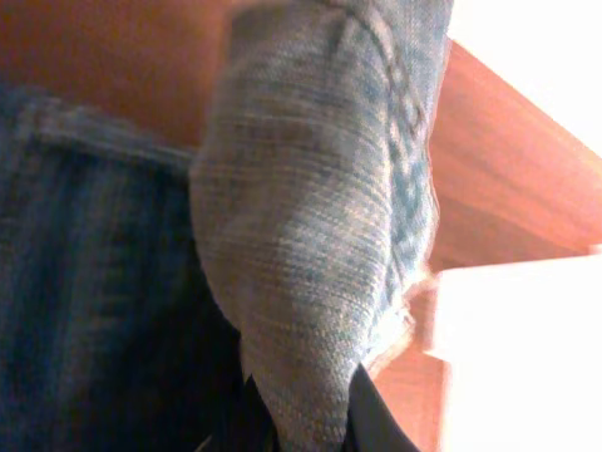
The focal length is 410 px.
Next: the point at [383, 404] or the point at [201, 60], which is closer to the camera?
The point at [383, 404] is closer.
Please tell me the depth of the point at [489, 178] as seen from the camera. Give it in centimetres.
About 36.5 centimetres.
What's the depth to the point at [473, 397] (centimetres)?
Around 31.0 centimetres.
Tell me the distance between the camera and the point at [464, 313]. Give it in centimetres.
32.7 centimetres.
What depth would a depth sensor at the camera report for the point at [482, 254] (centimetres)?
Close to 34.9 centimetres.
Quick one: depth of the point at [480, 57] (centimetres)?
Estimated at 37.5 centimetres.
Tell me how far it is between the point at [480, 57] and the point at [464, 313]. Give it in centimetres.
Roughly 23.7 centimetres.
